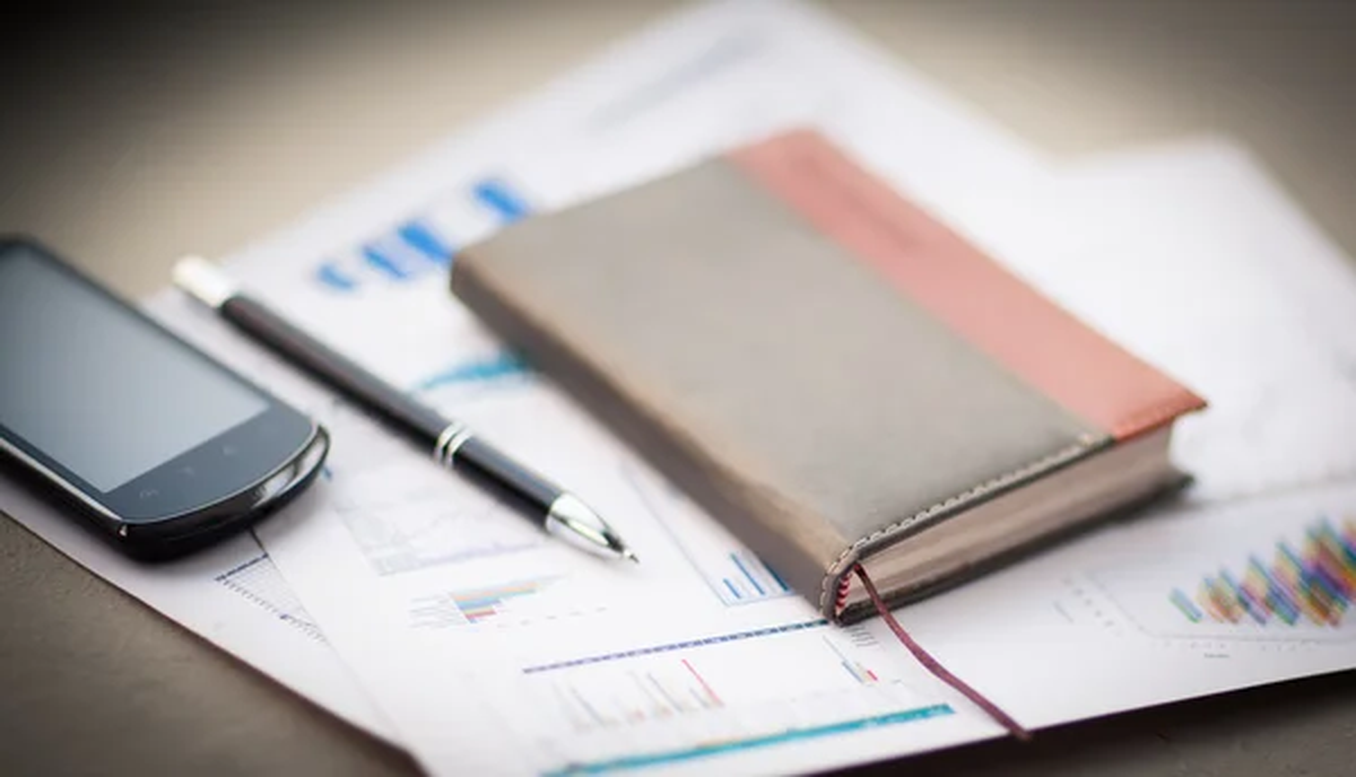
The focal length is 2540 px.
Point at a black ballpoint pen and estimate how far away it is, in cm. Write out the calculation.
Position in the image: (405, 412)
Edge pixels: (175, 267), (631, 556)
Apparent size = sqrt((631 - 175)^2 + (556 - 267)^2) = 540 px
Real size ≈ 11.3 cm
Depth = focal length * real size / apparent size = 2540 * 11.3 / 540 = 53.2 cm
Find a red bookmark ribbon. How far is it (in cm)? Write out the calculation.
Position in the image: (939, 667)
Edge pixels: (853, 570), (1029, 739)
Apparent size = sqrt((1029 - 853)^2 + (739 - 570)^2) = 244 px
Real size ≈ 4.6 cm
Depth = focal length * real size / apparent size = 2540 * 4.6 / 244 = 47.9 cm
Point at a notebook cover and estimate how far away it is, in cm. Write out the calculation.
Position in the image: (805, 348)
Edge pixels: (459, 260), (1165, 423)
Apparent size = sqrt((1165 - 459)^2 + (423 - 260)^2) = 725 px
Real size ≈ 15.3 cm
Depth = focal length * real size / apparent size = 2540 * 15.3 / 725 = 53.6 cm
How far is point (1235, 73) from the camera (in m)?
0.702
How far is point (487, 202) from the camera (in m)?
0.618
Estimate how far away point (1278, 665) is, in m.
0.497
